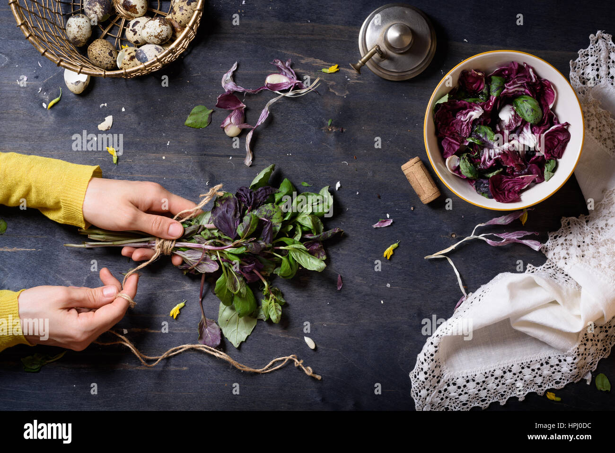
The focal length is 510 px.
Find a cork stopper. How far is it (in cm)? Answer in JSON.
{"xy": [420, 180], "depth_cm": 51.2}
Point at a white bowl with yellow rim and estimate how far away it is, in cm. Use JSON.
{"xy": [559, 108], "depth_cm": 47.9}
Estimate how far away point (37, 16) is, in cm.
52.8
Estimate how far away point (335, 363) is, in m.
0.53
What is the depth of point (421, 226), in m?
0.53
